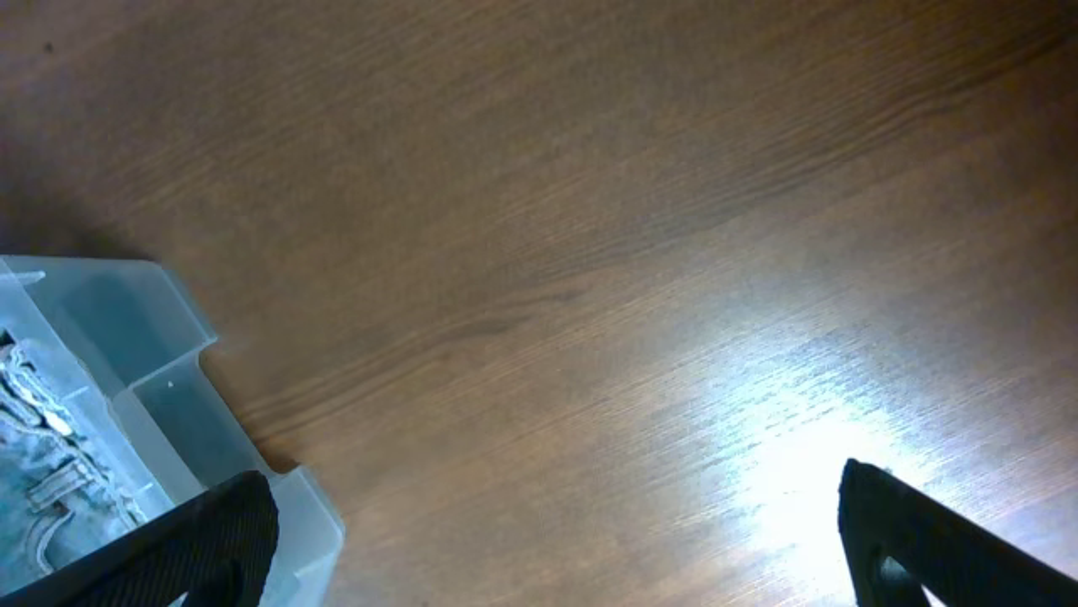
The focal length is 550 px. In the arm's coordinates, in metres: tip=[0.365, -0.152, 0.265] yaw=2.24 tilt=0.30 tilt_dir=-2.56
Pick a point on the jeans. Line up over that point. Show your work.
Jeans: at (69, 511)
Going straight down, the gripper lands at: (524, 300)
Gap right in the picture ≈ -0.235 m
Gap up in the picture ≈ -0.099 m
Picture right, in the arm's axes = (cos(yaw), sin(yaw)) = (cos(2.24), sin(2.24)) = (-0.620, 0.784)
Picture up, in the arm's axes = (-sin(yaw), cos(yaw)) = (-0.784, -0.620)
Move = gap right * picture right + gap up * picture up = -0.235 * (-0.620, 0.784) + (-0.099) * (-0.784, -0.620) = (0.223, -0.123) m
Goal = tip + move = (0.365, -0.152) + (0.223, -0.123) = (0.588, -0.275) m
Distance to move = sqrt(0.223^2 + (-0.123)^2) = 0.255 m
Lined up before the move (within 0.02 m)? 0.255 >= 0.02, so no
